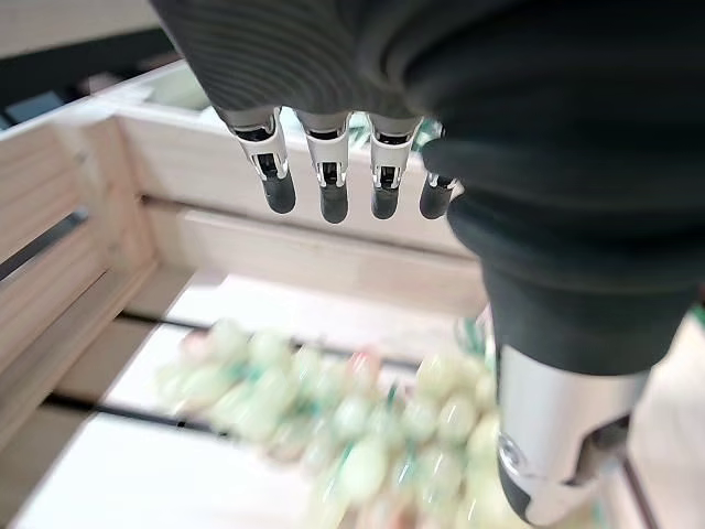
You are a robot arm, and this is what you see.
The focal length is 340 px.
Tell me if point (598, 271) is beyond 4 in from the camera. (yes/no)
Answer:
No
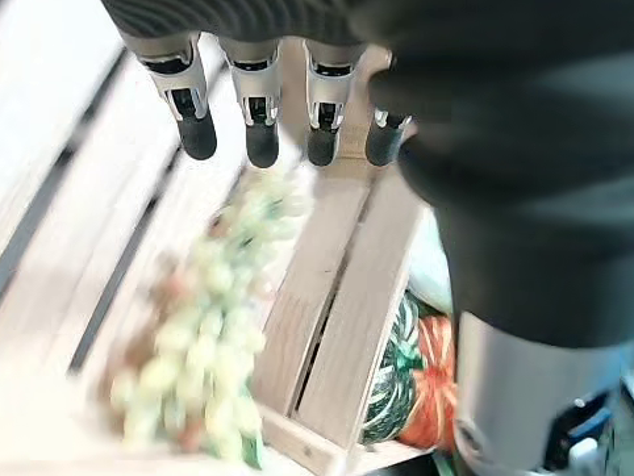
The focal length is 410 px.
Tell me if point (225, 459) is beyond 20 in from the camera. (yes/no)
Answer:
No
